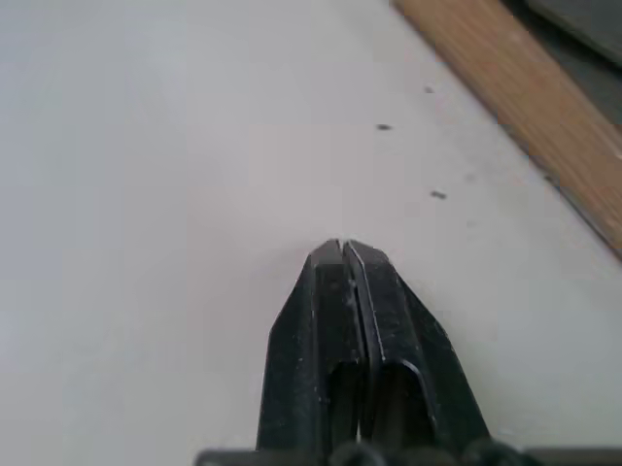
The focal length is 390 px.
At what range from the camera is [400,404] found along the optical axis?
6.0cm

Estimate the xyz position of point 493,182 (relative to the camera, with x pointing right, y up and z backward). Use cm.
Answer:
(6.0, 1.7, -12.5)

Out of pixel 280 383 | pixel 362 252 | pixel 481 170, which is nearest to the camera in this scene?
pixel 280 383

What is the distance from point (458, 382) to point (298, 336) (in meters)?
0.026

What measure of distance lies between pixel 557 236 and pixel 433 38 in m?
0.085

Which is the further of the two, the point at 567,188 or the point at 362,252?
the point at 567,188

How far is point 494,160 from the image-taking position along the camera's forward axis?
130 mm

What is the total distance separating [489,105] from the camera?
137 mm

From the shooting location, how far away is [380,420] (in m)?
0.063

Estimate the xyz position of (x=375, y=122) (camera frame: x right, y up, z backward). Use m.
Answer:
(0.022, 0.038, -0.128)

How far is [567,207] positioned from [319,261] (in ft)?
0.317

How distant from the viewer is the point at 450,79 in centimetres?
14.0

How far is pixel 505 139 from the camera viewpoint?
135 millimetres

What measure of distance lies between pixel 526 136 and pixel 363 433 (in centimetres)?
11.8

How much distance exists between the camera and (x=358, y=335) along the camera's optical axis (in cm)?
6.4

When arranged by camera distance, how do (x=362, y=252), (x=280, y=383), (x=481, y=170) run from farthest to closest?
(x=481, y=170) > (x=362, y=252) > (x=280, y=383)

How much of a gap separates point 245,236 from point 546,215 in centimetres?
9.6

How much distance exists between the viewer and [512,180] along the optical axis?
4.99 inches

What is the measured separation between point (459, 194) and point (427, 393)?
80 millimetres

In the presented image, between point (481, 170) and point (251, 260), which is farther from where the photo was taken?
point (481, 170)

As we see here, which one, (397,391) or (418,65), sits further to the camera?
(418,65)

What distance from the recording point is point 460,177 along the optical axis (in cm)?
12.6

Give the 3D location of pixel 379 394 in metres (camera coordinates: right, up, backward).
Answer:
(0.011, -0.026, -0.061)
